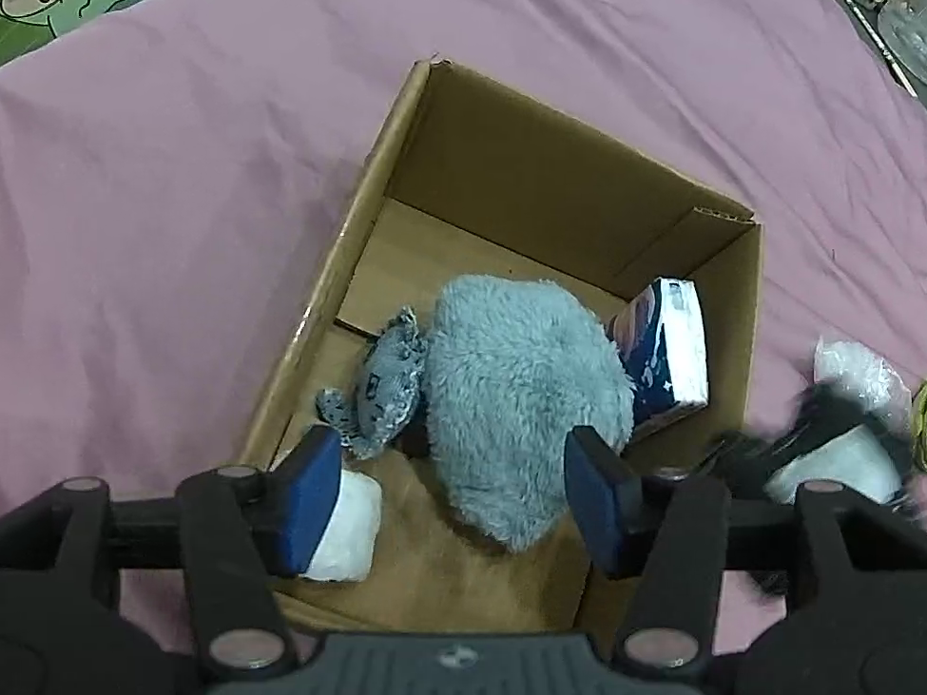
Taking max over x of the image's centre point and the cardboard box at (311, 304), which would be picked, the object or the centre? Answer: the centre
Starting from the middle of the photo, should the arm slide left or right to avoid the cardboard box at (311, 304)? Answer: right
